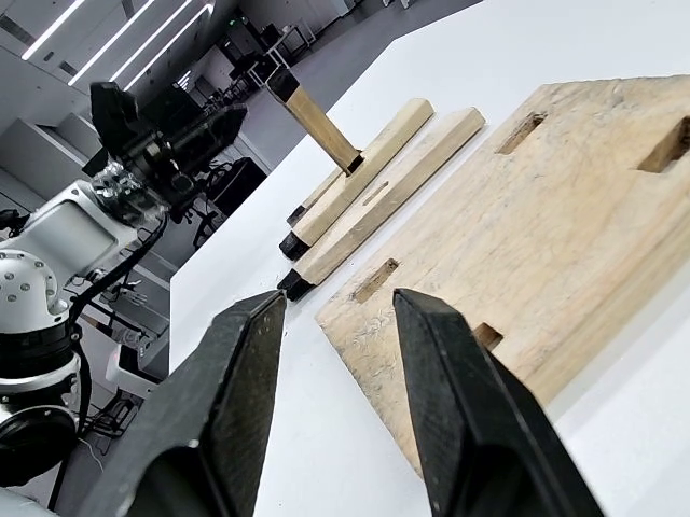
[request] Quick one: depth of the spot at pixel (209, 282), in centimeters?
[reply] about 53.2 centimeters
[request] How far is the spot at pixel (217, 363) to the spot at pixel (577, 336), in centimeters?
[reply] about 13.3 centimeters
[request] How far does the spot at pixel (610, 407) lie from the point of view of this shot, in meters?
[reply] about 0.125 meters
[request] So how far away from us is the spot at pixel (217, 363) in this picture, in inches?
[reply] about 2.5 inches
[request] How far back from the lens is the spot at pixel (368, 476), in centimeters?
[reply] about 17.0 centimeters
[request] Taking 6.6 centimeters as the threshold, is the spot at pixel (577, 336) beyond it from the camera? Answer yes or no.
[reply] yes
